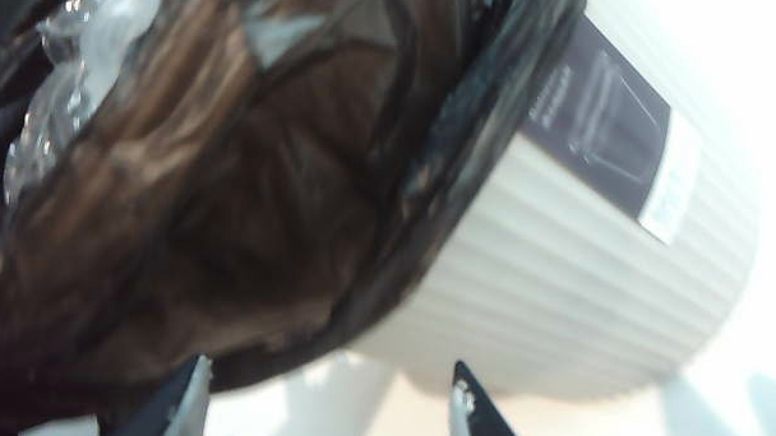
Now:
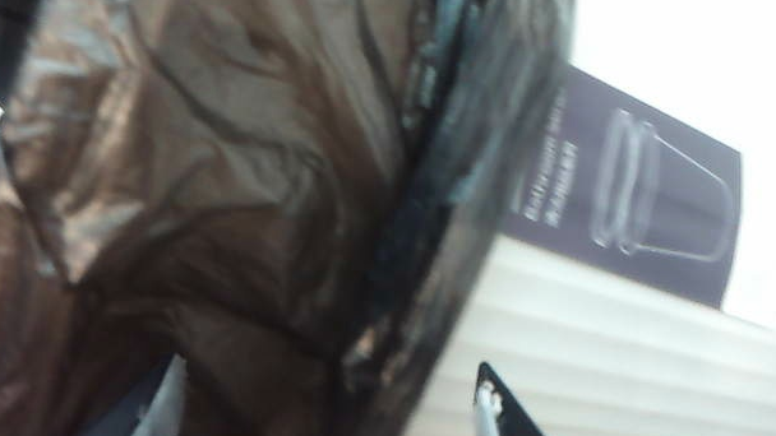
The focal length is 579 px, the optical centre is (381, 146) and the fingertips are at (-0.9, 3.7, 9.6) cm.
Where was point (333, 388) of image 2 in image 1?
[385, 216]
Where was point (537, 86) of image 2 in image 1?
[568, 10]
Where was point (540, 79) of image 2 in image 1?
[570, 6]
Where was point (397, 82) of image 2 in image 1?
out of view
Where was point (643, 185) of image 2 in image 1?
[608, 113]
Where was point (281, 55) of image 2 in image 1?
out of view
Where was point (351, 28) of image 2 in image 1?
out of view
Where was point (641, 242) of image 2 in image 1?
[598, 155]
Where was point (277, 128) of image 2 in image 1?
out of view
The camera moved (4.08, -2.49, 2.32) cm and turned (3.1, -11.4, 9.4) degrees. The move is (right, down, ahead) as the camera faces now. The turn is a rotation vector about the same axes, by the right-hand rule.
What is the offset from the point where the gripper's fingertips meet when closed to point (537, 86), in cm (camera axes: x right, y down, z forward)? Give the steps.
Same point in image 1: (568, 10)
Lens distortion: small
With the camera's turn undone = (568, 10) rotated by (-3.1, 11.4, -9.4) degrees = (677, -8)
Disparity in x = 677 - 537 = 140 px
Pixels from centre = 677 - 381 = 296 px
Depth = (focal length × move right - pixels from centre × move ahead) / disparity = (579 × 4.08 - 296 × 2.32) / 140 = (2362.32 - 686.72) / 140 = 1675.6 / 140 = 12.0 cm
Right of the camera = (x - centre x) × depth / focal length = (537 - 381) × 12.0 / 579 = 3.2 cm
Down from the camera = (y - centre y) × depth / focal length = (86 - 146) × 12.0 / 579 = -1.2 cm
Offset = (right, down, depth) - fingertips = (3.2, -1.2, 12.0) - (-0.9, 3.7, 9.6) = (4.1, -4.9, 2.4) cm
Between the fingers? no
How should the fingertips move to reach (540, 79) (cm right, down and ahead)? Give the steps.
Same point in image 1: (570, 6)
Lens distortion: small
With the camera's turn undone = (570, 6) rotated by (-3.1, 11.4, -9.4) degrees = (678, -13)
Disparity in x = 678 - 540 = 138 px
Pixels from centre = 678 - 381 = 297 px
Depth = (focal length × move right - pixels from centre × move ahead) / disparity = (579 × 4.08 - 297 × 2.32) / 138 = (2362.32 - 689.04) / 138 = 1673.28 / 138 = 12.1 cm
Right of the camera = (x - centre x) × depth / focal length = (540 - 381) × 12.1 / 579 = 3.3 cm
Down from the camera = (y - centre y) × depth / focal length = (79 - 146) × 12.1 / 579 = -1.4 cm
Offset = (right, down, depth) - fingertips = (3.3, -1.4, 12.1) - (-0.9, 3.7, 9.6) = (4.2, -5.1, 2.5) cm
Between the fingers? no
